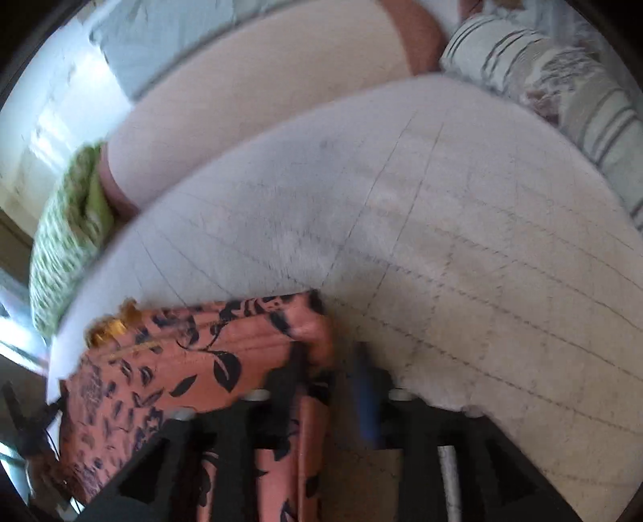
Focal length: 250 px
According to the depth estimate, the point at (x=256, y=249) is 8in from the camera.
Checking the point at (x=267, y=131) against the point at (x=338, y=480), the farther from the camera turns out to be the point at (x=267, y=131).
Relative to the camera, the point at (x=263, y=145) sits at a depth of 12in.
